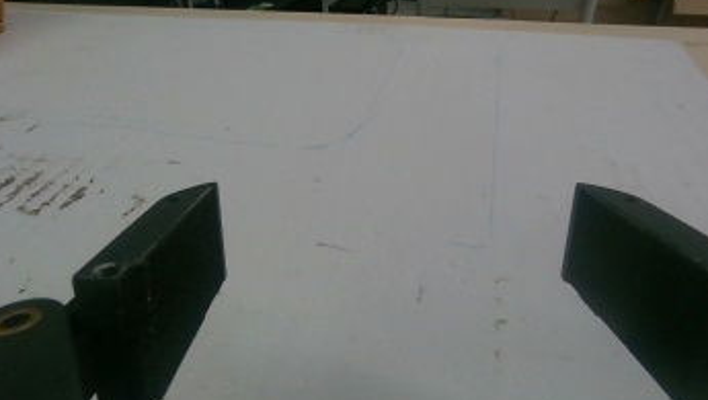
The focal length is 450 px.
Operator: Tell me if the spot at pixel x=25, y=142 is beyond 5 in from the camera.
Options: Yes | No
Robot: Yes
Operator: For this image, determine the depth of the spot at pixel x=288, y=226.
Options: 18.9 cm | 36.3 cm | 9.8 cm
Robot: 18.9 cm
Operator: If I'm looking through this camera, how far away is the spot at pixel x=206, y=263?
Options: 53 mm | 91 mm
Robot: 91 mm
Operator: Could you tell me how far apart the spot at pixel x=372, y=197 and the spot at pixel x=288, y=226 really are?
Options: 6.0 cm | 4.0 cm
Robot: 4.0 cm
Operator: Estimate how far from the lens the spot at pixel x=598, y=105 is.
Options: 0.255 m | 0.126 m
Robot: 0.255 m
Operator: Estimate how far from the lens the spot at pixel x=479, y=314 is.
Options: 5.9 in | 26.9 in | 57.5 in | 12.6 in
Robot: 5.9 in
